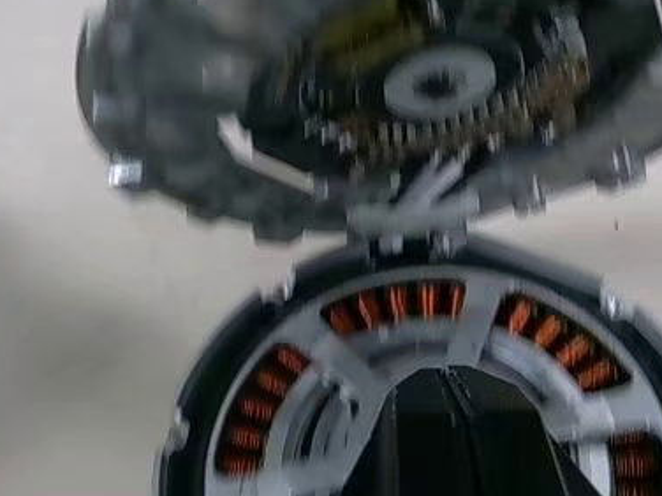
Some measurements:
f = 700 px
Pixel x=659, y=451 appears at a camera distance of 11 centimetres.
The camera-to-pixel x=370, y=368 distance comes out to 12 centimetres.
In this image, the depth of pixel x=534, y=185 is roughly 12 centimetres.
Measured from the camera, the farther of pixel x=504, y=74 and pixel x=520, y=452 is pixel x=504, y=74.
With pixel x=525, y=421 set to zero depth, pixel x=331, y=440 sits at 4 centimetres.
